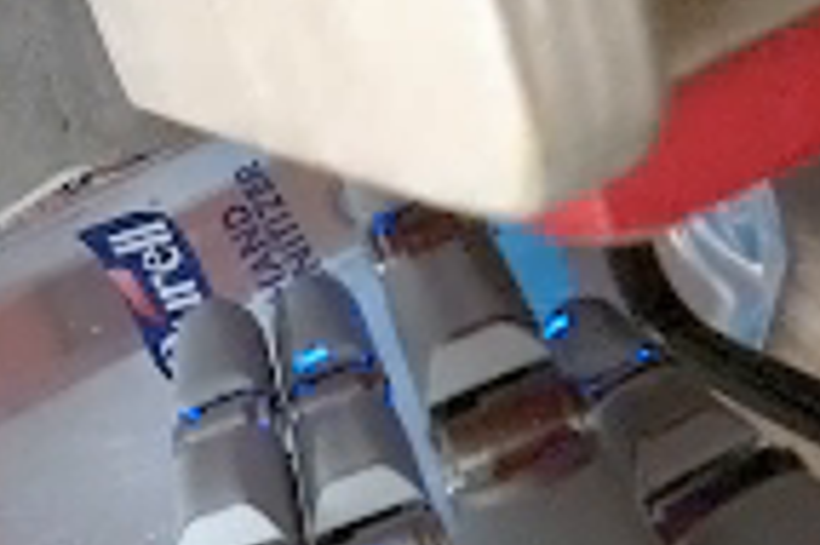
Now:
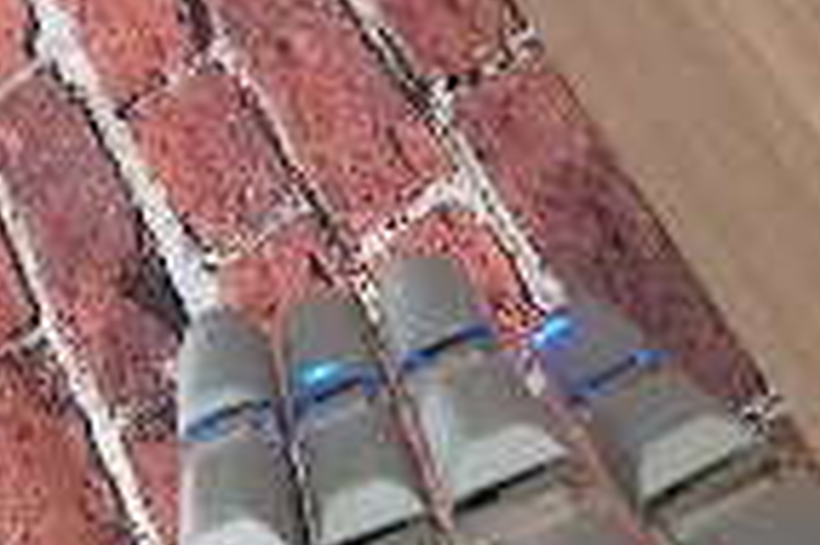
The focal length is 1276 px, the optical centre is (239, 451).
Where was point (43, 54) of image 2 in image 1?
out of view
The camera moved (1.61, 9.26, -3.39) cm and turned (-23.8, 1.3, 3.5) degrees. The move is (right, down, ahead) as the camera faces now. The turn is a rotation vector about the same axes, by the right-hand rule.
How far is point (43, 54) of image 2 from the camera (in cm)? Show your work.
Same point in image 1: out of view, so can't triangulate
Estimated depth ≈ 67.7 cm
